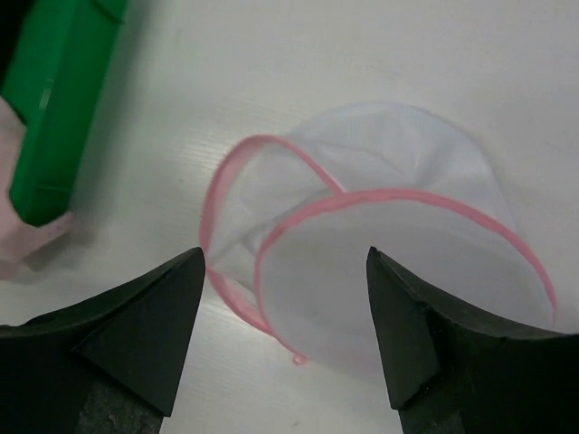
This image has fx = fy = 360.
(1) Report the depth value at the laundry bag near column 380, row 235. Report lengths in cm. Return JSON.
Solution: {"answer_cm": 26.4}
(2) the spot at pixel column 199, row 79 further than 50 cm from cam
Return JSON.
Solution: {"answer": false}
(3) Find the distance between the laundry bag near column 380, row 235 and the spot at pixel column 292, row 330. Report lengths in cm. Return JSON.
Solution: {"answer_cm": 9.8}
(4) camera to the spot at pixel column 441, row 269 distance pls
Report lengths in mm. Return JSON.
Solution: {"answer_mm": 256}
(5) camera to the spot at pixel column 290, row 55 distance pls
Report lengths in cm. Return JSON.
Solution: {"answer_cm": 28.7}
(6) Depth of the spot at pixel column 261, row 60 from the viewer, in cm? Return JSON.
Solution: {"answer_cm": 29.1}
